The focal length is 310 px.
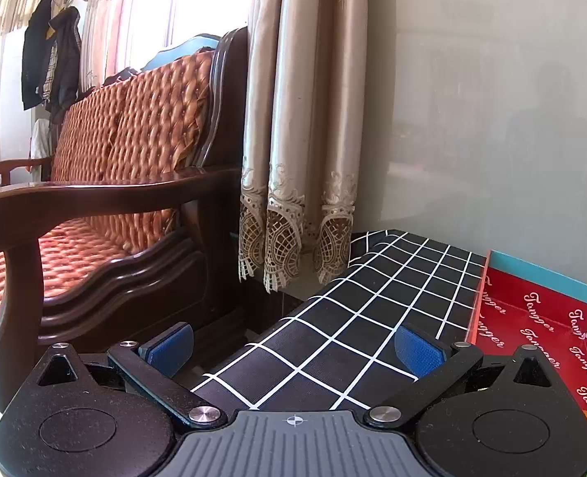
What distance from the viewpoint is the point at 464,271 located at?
1.237 feet

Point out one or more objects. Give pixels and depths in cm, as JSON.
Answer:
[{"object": "red-lined box", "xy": [543, 320], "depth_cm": 26.0}, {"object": "orange cushion", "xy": [128, 231], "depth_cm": 73.4}, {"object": "curtain", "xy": [295, 131], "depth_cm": 47.5}]

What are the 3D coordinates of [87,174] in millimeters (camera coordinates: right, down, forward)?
(-766, -245, 950)

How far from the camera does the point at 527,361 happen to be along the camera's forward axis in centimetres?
7.2

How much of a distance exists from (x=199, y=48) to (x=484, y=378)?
827mm

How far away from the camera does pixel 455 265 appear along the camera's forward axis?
1.300 ft

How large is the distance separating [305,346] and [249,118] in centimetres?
39.4

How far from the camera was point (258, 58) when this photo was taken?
45.3cm

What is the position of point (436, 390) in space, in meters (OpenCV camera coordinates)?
(0.037, 0.039, 0.066)

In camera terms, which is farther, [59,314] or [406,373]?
[59,314]

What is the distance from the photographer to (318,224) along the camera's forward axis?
57.5 cm

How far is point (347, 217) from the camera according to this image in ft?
1.808

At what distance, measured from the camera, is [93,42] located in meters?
1.150

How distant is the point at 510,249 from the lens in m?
0.443

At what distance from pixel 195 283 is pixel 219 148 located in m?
0.281

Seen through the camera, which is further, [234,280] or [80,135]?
[80,135]

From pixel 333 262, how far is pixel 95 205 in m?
0.416

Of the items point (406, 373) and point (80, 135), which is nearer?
point (406, 373)
